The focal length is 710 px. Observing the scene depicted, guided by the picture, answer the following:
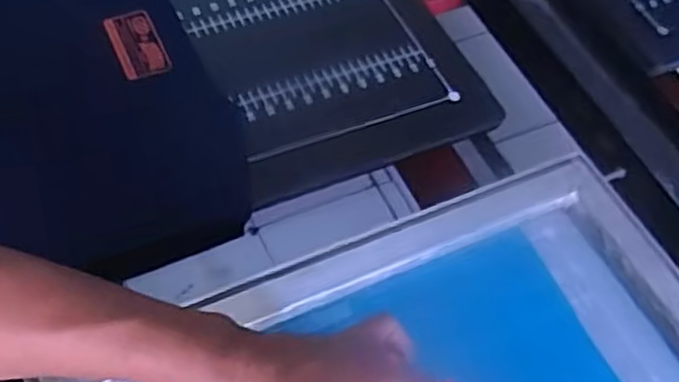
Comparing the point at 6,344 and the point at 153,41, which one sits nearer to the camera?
the point at 6,344

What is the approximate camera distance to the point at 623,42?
81.1 cm

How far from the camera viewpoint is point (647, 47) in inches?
32.16

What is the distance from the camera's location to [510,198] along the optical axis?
65.9 centimetres

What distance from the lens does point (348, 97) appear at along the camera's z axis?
0.703 meters

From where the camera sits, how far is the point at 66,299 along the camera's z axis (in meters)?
0.373

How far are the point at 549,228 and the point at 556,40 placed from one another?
0.740 feet

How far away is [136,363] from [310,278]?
218 mm

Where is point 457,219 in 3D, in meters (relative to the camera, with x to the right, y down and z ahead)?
(0.095, 0.023, 0.639)

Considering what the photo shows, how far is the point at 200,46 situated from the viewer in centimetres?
69.8

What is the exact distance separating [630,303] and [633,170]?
0.433ft

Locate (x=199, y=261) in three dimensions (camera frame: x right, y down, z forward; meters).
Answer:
(-0.121, 0.060, 0.605)

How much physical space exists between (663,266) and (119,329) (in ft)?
1.550

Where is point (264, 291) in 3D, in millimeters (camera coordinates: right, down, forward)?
(-61, 77, 563)

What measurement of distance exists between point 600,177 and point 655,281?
3.95 inches

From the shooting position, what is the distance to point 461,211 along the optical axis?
64.2 cm

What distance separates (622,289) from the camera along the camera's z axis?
2.140 feet

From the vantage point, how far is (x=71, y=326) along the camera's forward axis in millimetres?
363

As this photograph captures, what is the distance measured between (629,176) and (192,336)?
0.477m
